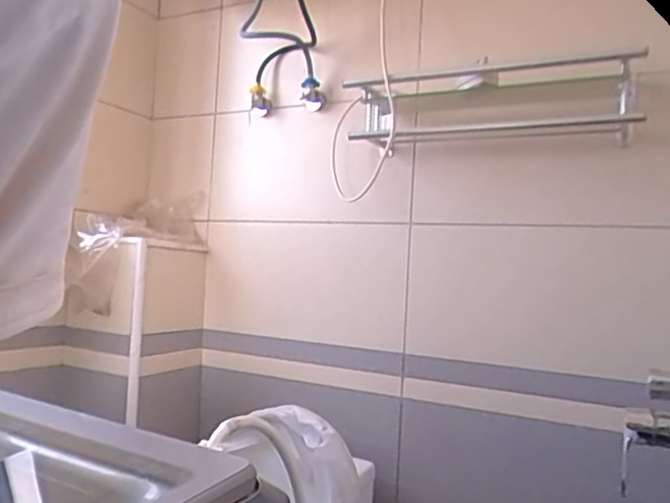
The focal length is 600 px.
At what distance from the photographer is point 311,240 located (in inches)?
60.58

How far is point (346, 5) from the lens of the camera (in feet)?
4.705

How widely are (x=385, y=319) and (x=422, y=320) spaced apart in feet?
0.288

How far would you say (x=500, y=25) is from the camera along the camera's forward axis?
1.288 metres

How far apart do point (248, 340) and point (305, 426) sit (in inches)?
16.90

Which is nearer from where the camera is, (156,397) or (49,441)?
(49,441)

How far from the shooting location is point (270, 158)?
1581 millimetres

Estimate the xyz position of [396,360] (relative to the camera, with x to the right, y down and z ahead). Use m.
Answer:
(0.142, 0.252, 1.392)

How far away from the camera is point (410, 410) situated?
137.0 cm

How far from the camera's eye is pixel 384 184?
1.439m

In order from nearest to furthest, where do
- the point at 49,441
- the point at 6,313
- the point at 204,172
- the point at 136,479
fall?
the point at 6,313
the point at 136,479
the point at 49,441
the point at 204,172

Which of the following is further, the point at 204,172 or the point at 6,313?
the point at 204,172

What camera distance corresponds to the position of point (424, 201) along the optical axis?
4.532 feet

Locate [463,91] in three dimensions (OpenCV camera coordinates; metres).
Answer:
(0.270, -0.336, 1.265)

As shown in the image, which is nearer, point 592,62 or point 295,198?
point 592,62

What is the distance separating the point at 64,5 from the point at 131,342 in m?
1.309

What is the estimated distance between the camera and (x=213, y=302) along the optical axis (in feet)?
5.282

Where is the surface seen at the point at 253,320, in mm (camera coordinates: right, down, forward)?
(-214, 180, 1581)

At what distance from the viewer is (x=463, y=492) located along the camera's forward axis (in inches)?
53.95

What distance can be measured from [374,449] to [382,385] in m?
0.151

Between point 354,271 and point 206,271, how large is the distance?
424 mm

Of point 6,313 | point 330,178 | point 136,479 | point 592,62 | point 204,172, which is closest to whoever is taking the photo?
point 6,313

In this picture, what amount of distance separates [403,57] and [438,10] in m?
0.127
